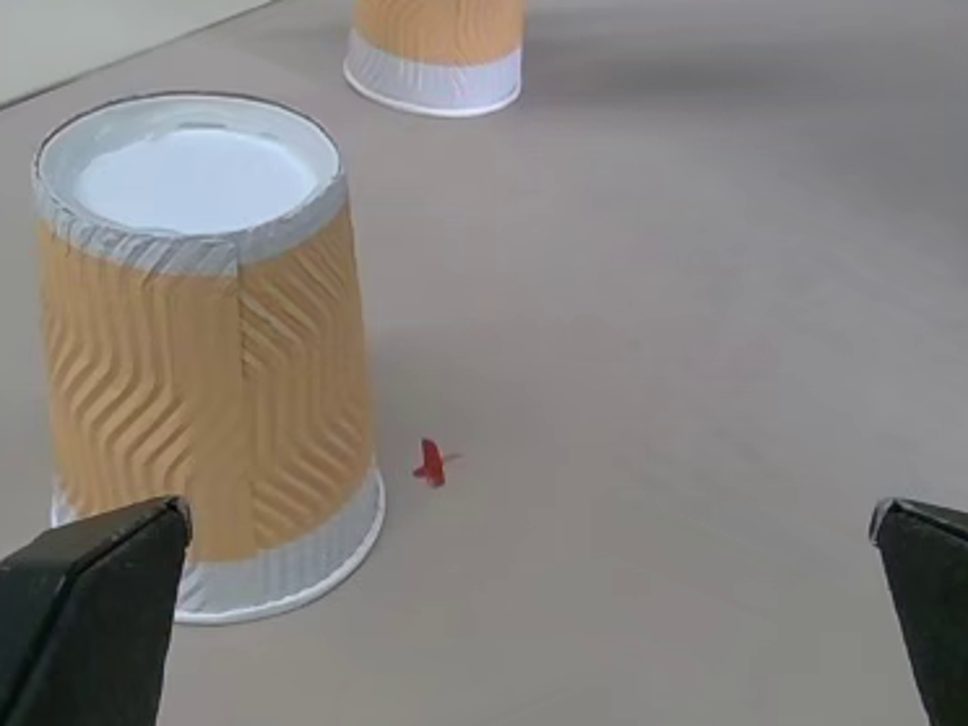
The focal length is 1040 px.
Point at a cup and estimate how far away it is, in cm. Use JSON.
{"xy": [199, 269], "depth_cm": 16.7}
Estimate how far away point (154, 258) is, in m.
0.16
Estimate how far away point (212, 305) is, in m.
0.17
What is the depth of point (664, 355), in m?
0.29
